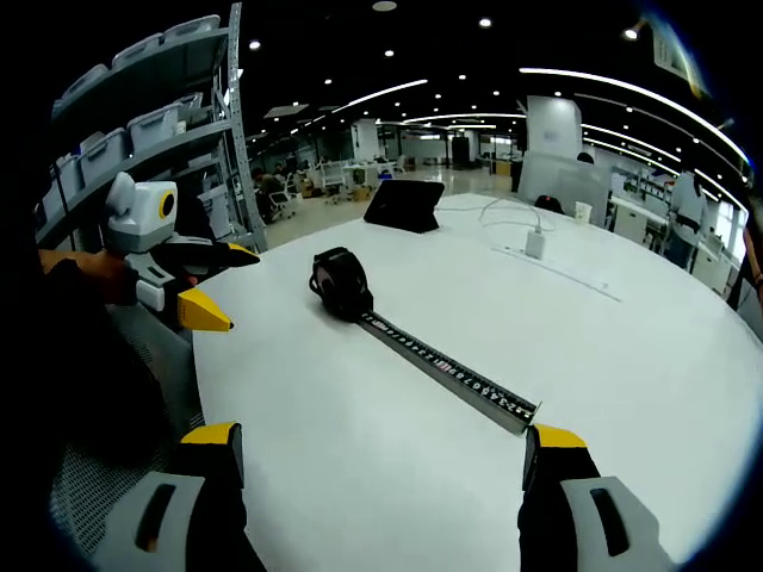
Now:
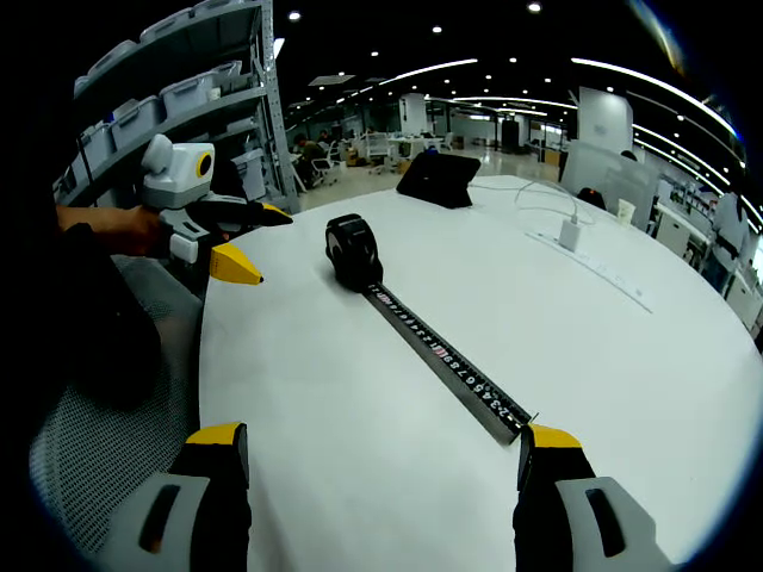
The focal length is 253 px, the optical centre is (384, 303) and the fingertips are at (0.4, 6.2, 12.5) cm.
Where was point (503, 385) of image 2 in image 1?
[505, 386]
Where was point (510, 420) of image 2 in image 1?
[518, 412]
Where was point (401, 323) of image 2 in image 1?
[401, 346]
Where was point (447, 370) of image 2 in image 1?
[454, 381]
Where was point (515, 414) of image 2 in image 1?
[522, 406]
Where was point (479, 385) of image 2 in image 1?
[485, 388]
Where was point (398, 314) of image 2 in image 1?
[397, 337]
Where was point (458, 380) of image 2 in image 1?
[466, 388]
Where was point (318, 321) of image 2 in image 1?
[316, 353]
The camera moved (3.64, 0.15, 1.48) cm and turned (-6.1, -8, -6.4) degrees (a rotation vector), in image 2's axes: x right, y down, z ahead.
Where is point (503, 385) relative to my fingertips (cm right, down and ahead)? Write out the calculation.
Same point in image 1: (505, 386)
Lens distortion: noticeable, but triangulation still works here
Corrected for the turn = (505, 386) rotated by (6.1, 8, 6.4) degrees = (537, 378)
Shift in x = 537 − 503 = 34 px
Pixels from centre = 537 − 384 = 153 px
Depth = (focal length × move right − pixels from centre × move ahead) ÷ shift = (253 × 3.64 − 153 × 1.48) ÷ 34 = (920.92 − 226.44) ÷ 34 = 694.48 ÷ 34 = 20.4 cm
Right of the camera ≈ 10.9 cm
Down from the camera ≈ 7.5 cm
Offset = (right, down, depth) − fingertips = (10.9, 7.5, 20.4) − (0.4, 6.2, 12.5) = (10.5, 1.3, 7.9) cm
Between the fingers? no
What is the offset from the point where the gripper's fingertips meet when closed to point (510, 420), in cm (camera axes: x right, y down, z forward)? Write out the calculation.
Same point in image 1: (518, 412)
Lens distortion: too large to triangulate
Estimated depth ≈ 15.8 cm
Right of the camera ≈ 9.4 cm
Down from the camera ≈ 8.7 cm
Offset = (right, down, depth) − fingertips = (9.4, 8.7, 15.8) − (0.4, 6.2, 12.5) = (9.0, 2.5, 3.3) cm
Between the fingers? no
